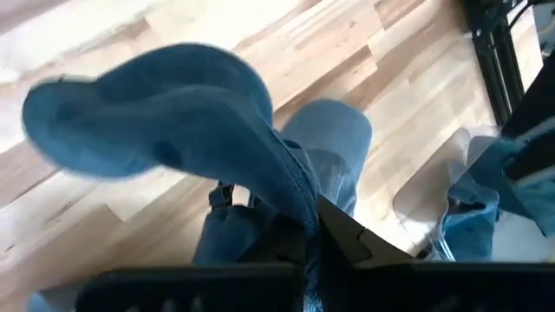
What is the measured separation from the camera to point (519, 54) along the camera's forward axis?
585 mm

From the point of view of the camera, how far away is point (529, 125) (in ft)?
0.549

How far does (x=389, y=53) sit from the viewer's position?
458 mm

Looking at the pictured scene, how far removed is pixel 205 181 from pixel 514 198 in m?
0.538

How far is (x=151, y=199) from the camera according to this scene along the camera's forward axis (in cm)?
34.8

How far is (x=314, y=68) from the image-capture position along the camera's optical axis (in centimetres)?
40.9

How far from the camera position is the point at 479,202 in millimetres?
399

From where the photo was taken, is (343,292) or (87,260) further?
(87,260)

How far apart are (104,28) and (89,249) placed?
25.2cm

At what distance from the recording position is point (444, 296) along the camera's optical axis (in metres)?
0.036

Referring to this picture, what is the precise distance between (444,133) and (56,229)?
2.035ft

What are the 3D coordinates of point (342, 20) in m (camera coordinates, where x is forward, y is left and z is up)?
(0.415, -0.089, 0.203)

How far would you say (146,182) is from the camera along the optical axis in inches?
13.49

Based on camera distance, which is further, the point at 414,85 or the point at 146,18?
the point at 414,85

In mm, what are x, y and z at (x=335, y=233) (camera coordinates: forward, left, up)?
(73, -14, -20)

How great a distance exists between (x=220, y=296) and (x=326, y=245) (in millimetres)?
46

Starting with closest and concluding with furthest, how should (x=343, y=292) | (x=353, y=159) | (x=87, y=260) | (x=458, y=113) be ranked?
(x=343, y=292) → (x=87, y=260) → (x=353, y=159) → (x=458, y=113)

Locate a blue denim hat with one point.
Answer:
(166,122)
